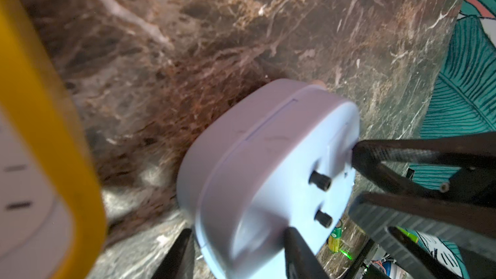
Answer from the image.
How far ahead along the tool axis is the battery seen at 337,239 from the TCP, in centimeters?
11.8 cm more.
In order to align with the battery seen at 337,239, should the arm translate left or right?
It's right for the battery seen at 337,239.
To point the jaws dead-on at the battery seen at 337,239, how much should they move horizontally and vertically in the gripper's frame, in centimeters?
Shift 12.3 cm to the right and 16.8 cm down.
